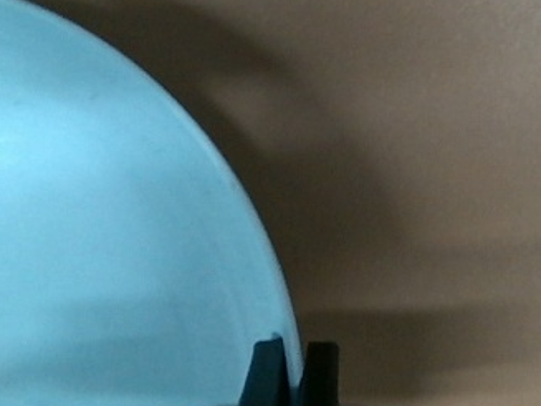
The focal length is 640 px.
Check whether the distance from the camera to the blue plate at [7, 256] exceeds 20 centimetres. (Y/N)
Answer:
N
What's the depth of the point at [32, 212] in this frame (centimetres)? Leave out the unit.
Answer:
16.7
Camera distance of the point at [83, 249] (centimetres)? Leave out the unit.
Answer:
16.8
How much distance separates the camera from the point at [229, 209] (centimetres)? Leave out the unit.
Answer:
15.8
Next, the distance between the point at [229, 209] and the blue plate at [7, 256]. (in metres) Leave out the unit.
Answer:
0.059
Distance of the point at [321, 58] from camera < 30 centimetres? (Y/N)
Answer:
Y
